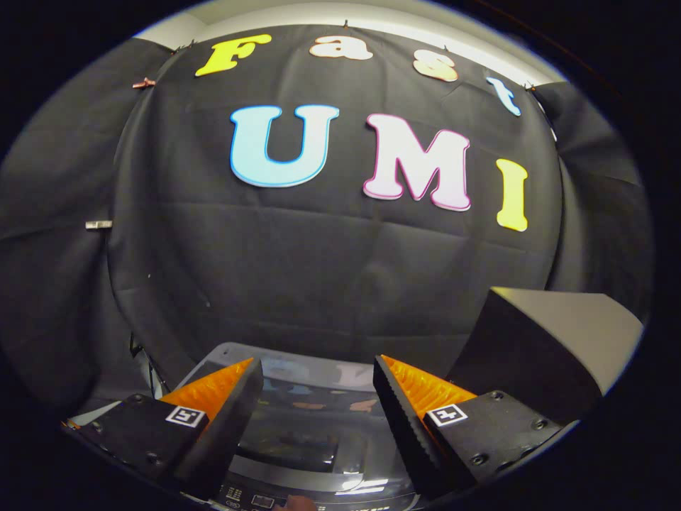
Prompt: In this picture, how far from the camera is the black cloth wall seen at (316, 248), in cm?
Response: ~50.6 cm

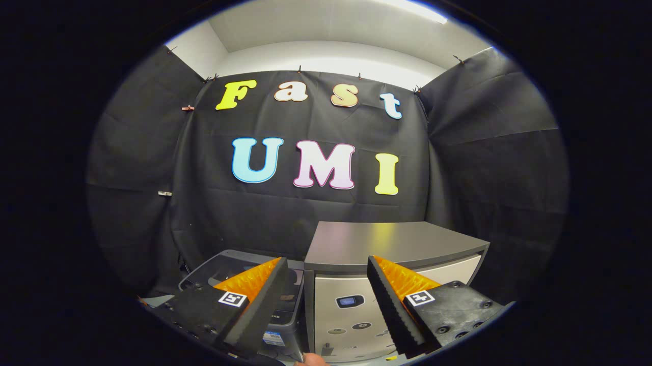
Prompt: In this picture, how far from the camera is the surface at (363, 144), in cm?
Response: ~101.1 cm

